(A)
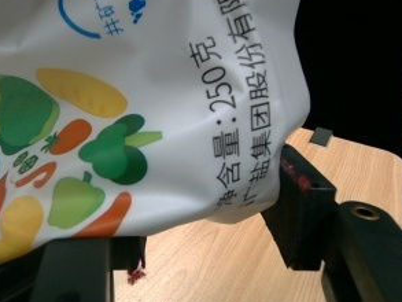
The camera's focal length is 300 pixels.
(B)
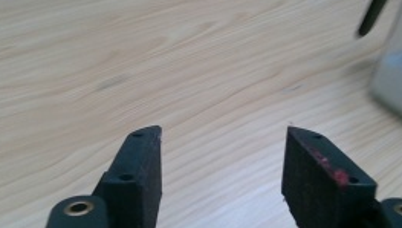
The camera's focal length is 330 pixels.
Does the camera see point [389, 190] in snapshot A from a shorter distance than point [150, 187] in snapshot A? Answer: No
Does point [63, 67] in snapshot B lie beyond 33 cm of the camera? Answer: No
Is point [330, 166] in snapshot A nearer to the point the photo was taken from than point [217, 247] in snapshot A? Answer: No
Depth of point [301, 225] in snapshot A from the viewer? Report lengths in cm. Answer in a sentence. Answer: Point [301, 225] in snapshot A sits about 7.6 cm away.
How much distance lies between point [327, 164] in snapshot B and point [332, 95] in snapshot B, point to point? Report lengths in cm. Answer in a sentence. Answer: That's roughly 16.0 cm.
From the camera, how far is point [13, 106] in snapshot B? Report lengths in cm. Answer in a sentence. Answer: That's 22.2 cm.
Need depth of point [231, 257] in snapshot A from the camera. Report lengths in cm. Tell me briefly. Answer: Looks like 23.5 cm.
